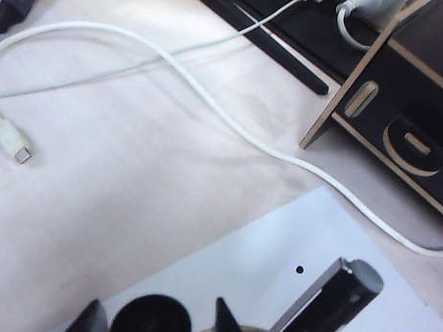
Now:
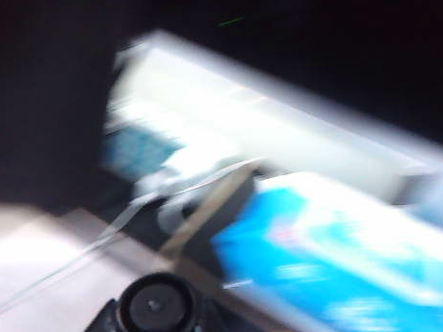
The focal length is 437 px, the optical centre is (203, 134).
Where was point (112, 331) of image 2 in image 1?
on the gripper
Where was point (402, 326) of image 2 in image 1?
out of view
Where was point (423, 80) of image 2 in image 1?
out of view
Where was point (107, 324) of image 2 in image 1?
on the gripper
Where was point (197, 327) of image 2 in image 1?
on the gripper
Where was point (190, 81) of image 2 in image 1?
out of view
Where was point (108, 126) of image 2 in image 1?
out of view
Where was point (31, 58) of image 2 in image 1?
out of view
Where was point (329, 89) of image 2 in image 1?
out of view
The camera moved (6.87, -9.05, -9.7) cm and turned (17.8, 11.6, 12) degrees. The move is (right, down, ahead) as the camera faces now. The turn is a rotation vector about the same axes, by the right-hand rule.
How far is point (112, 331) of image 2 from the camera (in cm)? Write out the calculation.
In image 1: it moves with the camera, so can't triangulate
Estimated depth: about 8.5 cm
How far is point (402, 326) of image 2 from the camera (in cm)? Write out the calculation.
In image 1: out of view, so can't triangulate
Estimated depth: about 30.6 cm
